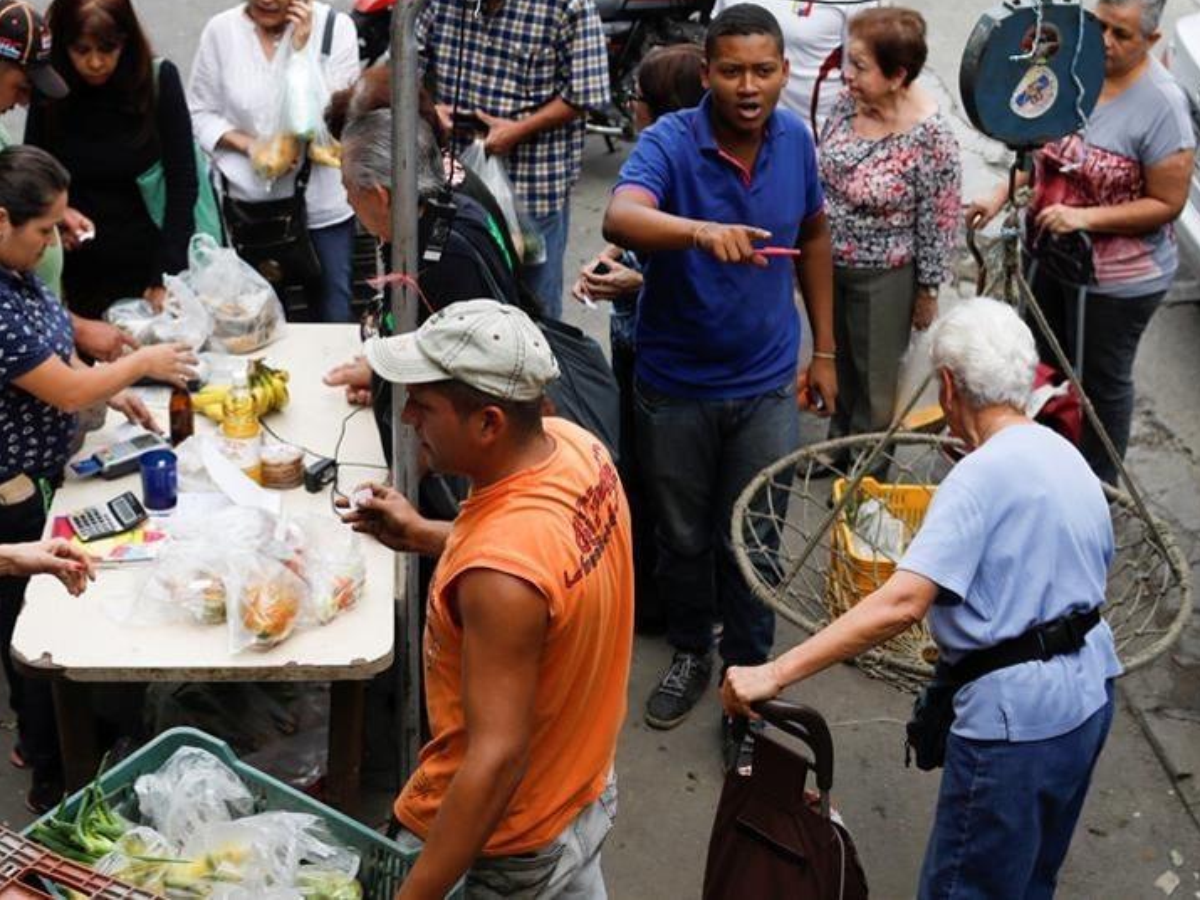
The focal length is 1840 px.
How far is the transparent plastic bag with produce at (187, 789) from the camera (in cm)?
391.4
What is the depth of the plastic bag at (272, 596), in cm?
431.6
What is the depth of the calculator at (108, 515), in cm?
475.0
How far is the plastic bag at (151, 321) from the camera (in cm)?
560.9
